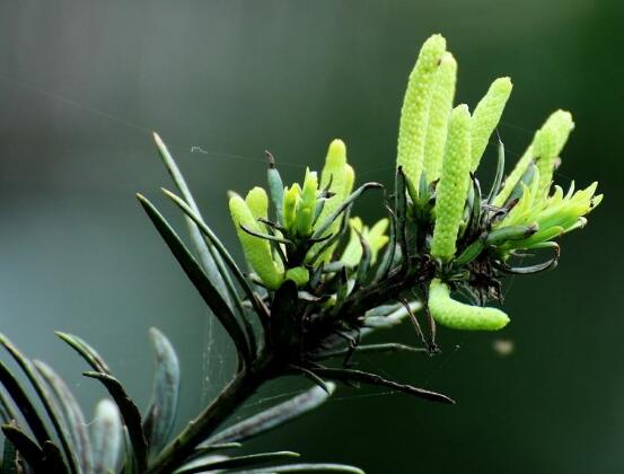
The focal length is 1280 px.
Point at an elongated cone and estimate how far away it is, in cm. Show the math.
Position in the image: (453, 185)
Opposite edges: (442, 260), (464, 104)
Apparent span = sqrt((464 - 442)**2 + (260 - 104)**2) = 158 px
Real span ~ 3.0 cm
Depth = focal length * real span / apparent span = 1280 * 3.0 / 158 = 24.3 cm
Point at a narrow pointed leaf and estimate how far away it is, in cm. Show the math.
Position in the image: (192, 228)
Opposite edges: (156, 133), (228, 303)
Apparent span = sqrt((228 - 156)**2 + (303 - 133)**2) = 185 px
Real span ~ 4.0 cm
Depth = focal length * real span / apparent span = 1280 * 4.0 / 185 = 27.7 cm
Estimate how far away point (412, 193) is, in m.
0.262
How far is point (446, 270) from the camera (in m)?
0.254
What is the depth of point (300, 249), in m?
0.267
